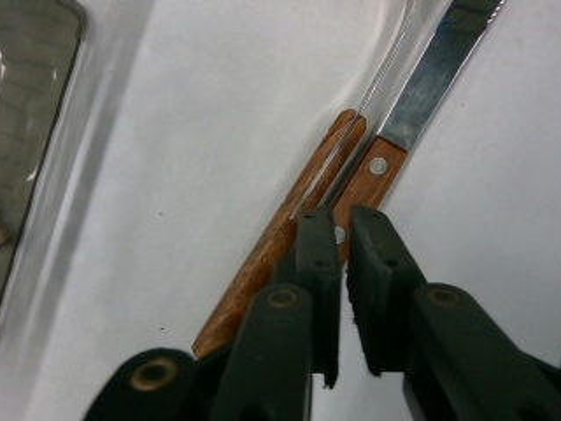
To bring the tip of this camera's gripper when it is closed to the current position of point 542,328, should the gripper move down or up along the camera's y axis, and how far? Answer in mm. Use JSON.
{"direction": "down", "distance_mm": 33}

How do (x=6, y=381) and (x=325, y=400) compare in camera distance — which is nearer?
(x=325, y=400)

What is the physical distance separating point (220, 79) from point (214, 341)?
96mm

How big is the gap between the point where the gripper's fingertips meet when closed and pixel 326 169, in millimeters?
25

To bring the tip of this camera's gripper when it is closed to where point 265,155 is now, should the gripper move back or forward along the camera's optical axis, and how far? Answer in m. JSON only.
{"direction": "forward", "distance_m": 0.032}

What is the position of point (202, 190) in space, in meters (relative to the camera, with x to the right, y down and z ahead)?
(-0.030, -0.008, 0.149)

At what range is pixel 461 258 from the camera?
129 millimetres

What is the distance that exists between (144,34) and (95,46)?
0.022 meters

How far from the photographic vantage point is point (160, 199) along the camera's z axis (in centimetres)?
15.2

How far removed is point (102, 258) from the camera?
15.6 cm

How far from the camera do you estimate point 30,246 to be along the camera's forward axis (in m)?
0.163

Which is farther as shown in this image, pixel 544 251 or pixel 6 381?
pixel 6 381

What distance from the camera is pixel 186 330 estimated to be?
0.148 meters

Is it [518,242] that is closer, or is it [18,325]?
[518,242]

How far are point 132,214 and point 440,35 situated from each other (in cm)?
13.3

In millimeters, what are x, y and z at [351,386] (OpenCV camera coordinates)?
(26, 63, 135)

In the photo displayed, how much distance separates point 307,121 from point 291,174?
0.020m

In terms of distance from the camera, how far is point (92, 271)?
15.7 centimetres

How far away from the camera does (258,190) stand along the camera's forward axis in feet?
0.474

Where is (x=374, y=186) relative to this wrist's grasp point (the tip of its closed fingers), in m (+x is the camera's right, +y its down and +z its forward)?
(0.014, -0.016, 0.015)

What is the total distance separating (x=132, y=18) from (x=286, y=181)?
0.302 feet

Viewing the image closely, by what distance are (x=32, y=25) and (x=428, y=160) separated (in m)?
0.146

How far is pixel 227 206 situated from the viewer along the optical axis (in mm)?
147

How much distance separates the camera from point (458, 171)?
0.130 metres

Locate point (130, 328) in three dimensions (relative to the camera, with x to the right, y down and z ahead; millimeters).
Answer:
(-58, 46, 153)
